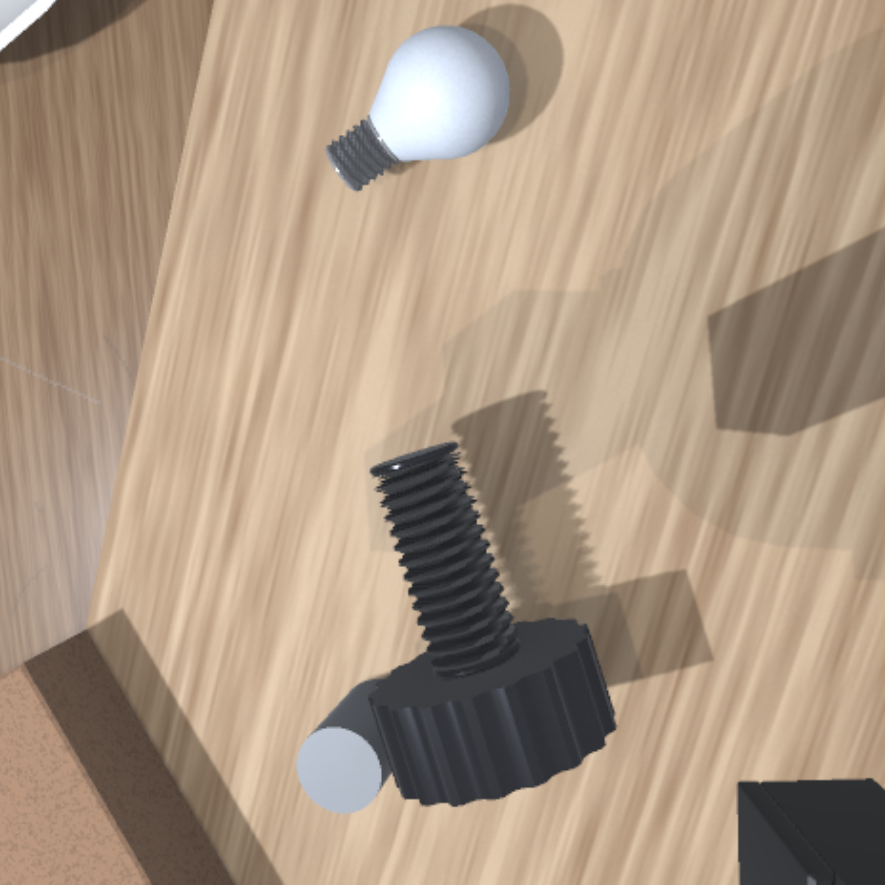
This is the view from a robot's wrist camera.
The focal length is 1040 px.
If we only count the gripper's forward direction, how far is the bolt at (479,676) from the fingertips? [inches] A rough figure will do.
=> That'd be 4 inches.
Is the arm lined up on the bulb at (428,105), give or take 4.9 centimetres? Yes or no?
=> No
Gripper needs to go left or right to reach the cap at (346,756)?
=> From what I can see, left.
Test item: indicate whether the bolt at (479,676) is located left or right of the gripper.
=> Right, that's it.
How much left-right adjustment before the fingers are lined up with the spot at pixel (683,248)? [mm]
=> It comes to 59 millimetres right.
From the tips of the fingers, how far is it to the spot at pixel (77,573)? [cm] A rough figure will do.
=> The fingertips are 18 centimetres from the spot at pixel (77,573).
